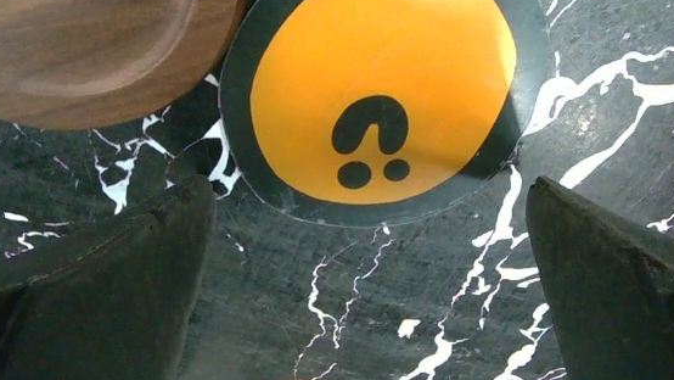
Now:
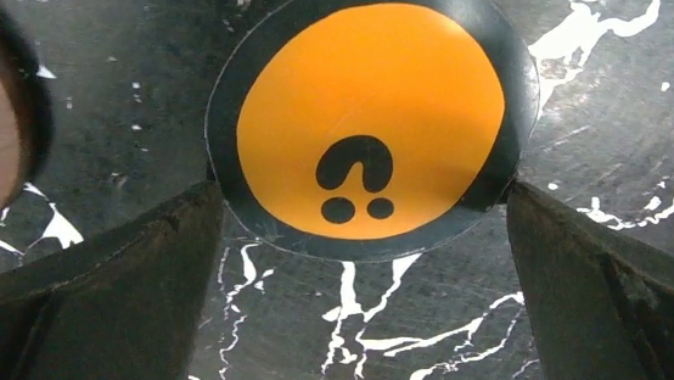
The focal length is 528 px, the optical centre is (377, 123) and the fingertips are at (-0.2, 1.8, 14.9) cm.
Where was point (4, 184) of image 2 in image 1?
[199, 64]
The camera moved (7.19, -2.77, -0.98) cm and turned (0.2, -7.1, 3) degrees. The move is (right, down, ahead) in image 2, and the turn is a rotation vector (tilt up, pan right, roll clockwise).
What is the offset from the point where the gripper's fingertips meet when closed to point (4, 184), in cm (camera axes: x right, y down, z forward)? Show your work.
Same point in image 1: (199, 64)
Lens distortion: small
Without the rotation = (199, 64) rotated by (-0.2, 7.1, -3) degrees = (267, 75)
Shift in x = 267 - 4 = 263 px
Pixels from centre = 267 - 377 = -110 px
Depth = (focal length * move right - pixels from centre * move ahead) / shift = (528 * 7.19 - (-110) * (-0.98)) / 263 = (3796.32 - 107.8) / 263 = 3688.52 / 263 = 14.0 cm
Right of the camera = (x - centre x) * depth / focal length = (4 - 377) * 14.0 / 528 = -9.9 cm
Down from the camera = (y - centre y) * depth / focal length = (184 - 123) * 14.0 / 528 = 1.6 cm
Offset = (right, down, depth) - fingertips = (-9.9, 1.6, 14.0) - (-0.2, 1.8, 14.9) = (-9.7, -0.2, -0.9) cm
Between the fingers? no
